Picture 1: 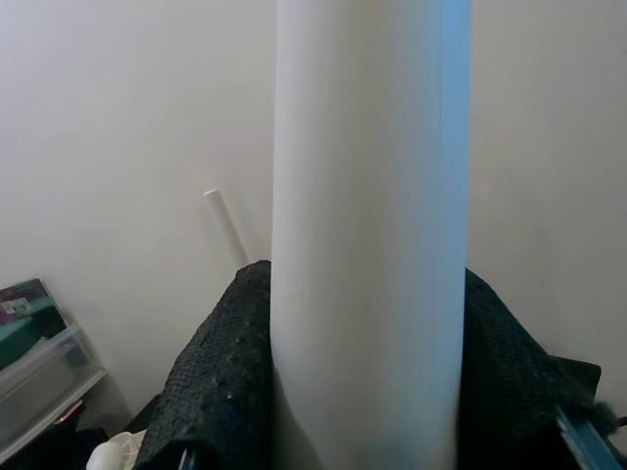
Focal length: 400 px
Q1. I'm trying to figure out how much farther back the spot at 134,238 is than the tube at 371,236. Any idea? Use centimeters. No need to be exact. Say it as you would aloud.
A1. Sixty-nine centimetres.

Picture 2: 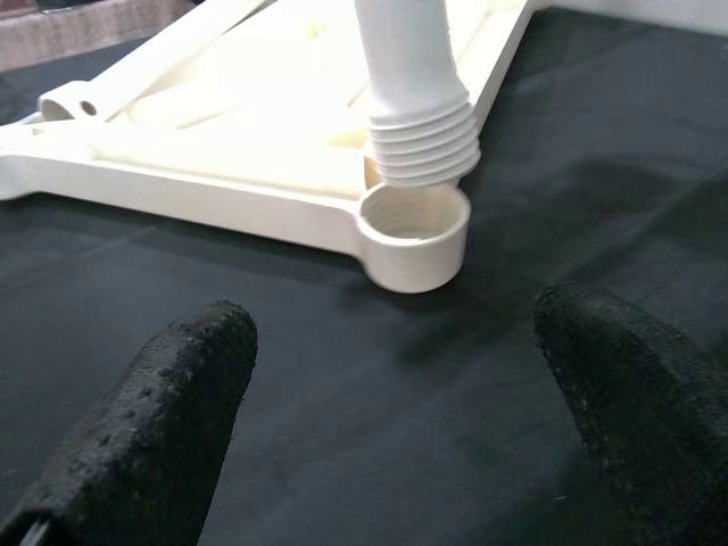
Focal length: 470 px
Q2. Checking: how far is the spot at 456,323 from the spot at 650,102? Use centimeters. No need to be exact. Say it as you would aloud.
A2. Twenty-four centimetres.

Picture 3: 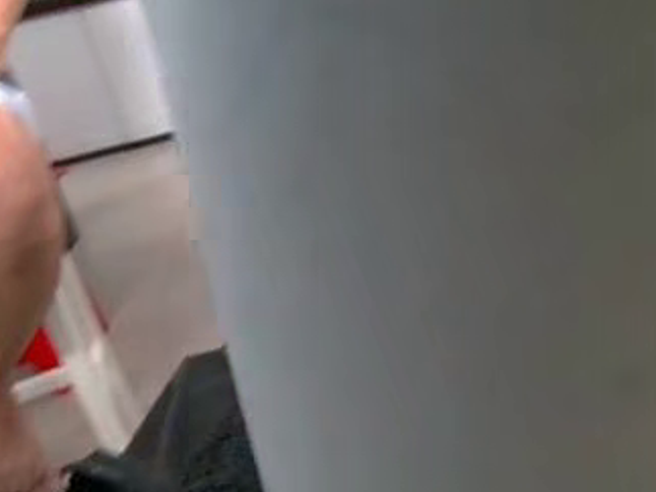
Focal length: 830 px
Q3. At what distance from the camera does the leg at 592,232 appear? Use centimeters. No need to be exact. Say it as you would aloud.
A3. Five centimetres.

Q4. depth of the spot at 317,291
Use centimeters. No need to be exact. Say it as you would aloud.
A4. Five centimetres.

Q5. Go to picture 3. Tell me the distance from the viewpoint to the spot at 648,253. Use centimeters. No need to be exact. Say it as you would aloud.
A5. Five centimetres.

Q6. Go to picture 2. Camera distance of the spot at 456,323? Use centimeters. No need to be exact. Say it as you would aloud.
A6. Twenty centimetres.

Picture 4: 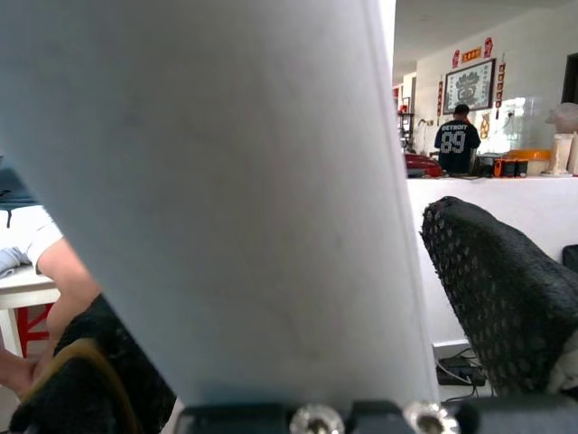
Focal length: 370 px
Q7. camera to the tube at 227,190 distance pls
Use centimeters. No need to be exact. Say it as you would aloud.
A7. Five centimetres.

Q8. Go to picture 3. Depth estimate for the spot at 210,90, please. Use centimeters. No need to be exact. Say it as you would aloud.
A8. Five centimetres.

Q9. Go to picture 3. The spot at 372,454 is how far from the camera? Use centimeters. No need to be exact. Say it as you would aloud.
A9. Six centimetres.

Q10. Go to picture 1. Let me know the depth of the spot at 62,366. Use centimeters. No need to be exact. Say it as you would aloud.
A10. Eighty-three centimetres.

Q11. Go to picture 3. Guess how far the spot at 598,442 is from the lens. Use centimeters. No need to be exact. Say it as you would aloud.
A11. Five centimetres.

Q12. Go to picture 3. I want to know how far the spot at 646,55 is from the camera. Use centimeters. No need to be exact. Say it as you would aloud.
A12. Four centimetres.

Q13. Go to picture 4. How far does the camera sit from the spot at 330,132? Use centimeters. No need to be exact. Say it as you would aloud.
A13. Five centimetres.

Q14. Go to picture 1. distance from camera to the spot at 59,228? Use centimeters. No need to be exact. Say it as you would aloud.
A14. Seventy-seven centimetres.

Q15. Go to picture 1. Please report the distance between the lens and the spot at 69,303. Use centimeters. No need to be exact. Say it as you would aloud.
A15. Eighty-two centimetres.

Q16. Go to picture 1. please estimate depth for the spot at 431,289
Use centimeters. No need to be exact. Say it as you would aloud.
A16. Six centimetres.

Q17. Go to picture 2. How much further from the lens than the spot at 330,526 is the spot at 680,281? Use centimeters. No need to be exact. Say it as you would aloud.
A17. Six centimetres.

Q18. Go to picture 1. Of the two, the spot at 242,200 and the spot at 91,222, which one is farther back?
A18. The spot at 91,222.

